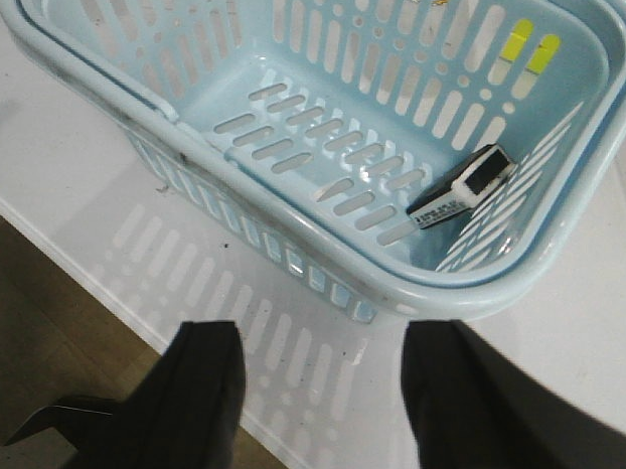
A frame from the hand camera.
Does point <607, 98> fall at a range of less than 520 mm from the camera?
yes
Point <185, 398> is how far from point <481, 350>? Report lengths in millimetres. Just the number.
55
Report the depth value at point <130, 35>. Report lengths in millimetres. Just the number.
345
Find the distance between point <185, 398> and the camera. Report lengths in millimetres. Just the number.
86
